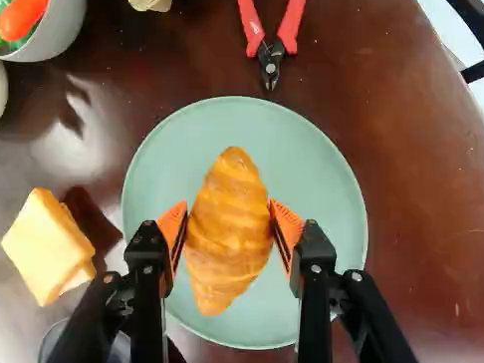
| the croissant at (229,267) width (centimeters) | 6.1 |
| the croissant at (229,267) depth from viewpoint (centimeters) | 16.2 |
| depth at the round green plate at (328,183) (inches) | 8.4 |
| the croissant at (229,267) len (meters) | 0.129 |
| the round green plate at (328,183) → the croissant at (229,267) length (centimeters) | 11.6 |
